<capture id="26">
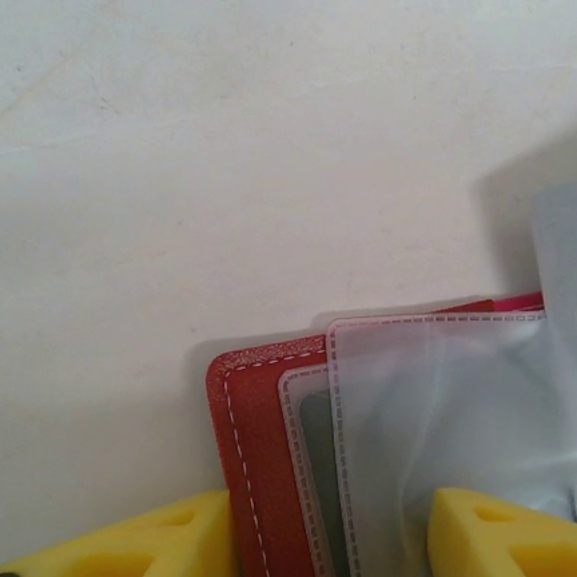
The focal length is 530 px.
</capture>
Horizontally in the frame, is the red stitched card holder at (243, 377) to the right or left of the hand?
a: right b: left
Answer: b
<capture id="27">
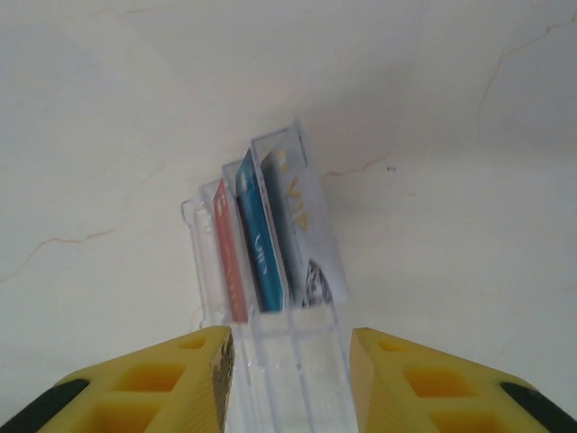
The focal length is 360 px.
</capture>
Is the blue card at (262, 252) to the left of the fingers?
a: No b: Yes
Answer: b
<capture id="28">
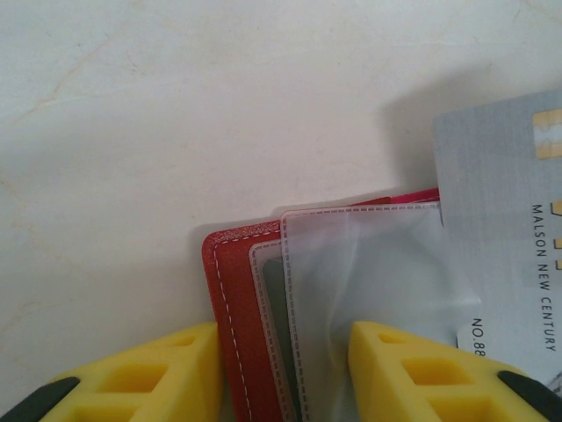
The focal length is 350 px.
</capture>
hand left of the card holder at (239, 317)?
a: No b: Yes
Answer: a
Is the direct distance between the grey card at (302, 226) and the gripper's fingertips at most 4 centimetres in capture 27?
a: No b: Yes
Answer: a
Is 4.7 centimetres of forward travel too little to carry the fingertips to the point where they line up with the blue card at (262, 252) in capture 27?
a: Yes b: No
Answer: a
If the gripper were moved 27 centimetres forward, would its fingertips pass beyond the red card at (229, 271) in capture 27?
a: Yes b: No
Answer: a
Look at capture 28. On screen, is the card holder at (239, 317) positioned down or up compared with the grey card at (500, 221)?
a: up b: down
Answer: b
